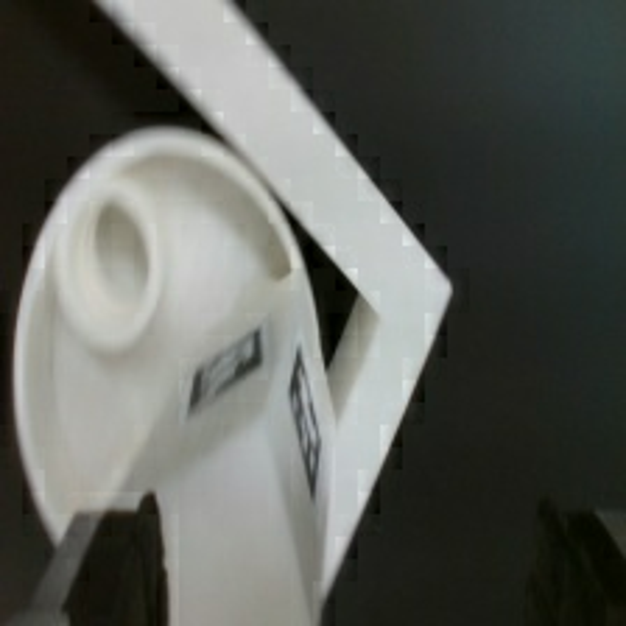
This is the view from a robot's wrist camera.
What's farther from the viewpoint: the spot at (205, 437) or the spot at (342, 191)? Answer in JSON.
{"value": "spot at (342, 191)"}
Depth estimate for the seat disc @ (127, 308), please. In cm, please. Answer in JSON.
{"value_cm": 16.5}
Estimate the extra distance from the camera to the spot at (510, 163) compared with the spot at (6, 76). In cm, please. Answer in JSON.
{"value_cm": 3.5}
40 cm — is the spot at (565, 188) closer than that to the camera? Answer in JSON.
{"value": true}
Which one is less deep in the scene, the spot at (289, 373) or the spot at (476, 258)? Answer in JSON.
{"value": "spot at (289, 373)"}
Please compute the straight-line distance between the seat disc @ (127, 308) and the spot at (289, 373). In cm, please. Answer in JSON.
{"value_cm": 8.1}
